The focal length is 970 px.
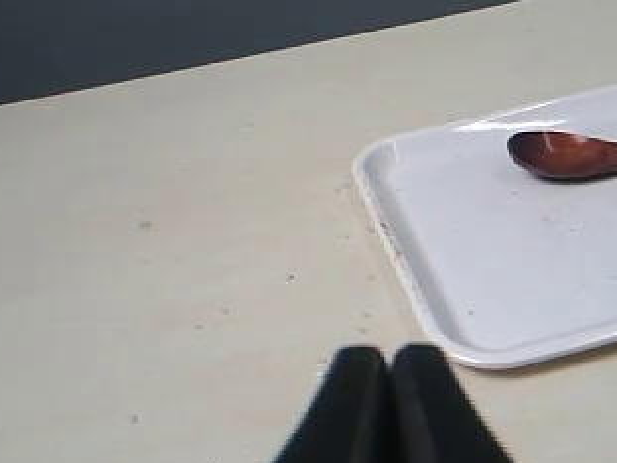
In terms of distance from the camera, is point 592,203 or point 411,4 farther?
point 411,4

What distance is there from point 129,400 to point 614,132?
301mm

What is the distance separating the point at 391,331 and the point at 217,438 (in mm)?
87

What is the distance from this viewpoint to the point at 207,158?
589 millimetres

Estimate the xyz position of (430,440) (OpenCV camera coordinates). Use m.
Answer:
(0.012, 0.020, 0.094)

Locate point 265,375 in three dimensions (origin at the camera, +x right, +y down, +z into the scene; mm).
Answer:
(-18, 61, 419)

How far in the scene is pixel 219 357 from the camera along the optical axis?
0.434 metres

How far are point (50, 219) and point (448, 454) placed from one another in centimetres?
49.3

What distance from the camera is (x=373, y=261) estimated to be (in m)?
0.475

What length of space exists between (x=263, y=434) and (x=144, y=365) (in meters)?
0.074

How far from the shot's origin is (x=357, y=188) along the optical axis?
531 millimetres

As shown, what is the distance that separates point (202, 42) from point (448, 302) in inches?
22.36

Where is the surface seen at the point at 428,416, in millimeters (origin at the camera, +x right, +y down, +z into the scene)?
(12, 19, 98)

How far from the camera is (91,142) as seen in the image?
2.064ft

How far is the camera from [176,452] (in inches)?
15.47

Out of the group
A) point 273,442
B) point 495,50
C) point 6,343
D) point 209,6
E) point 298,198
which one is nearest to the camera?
point 273,442

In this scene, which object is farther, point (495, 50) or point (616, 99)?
point (495, 50)

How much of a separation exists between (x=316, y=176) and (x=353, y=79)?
12.5cm

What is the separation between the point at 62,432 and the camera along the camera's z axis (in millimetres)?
414

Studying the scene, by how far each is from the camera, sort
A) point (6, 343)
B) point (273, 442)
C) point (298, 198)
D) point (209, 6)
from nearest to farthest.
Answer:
point (273, 442) → point (6, 343) → point (298, 198) → point (209, 6)

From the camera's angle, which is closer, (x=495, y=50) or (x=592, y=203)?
(x=592, y=203)

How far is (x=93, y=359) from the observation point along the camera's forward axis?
44.8 cm

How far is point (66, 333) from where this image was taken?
469 millimetres
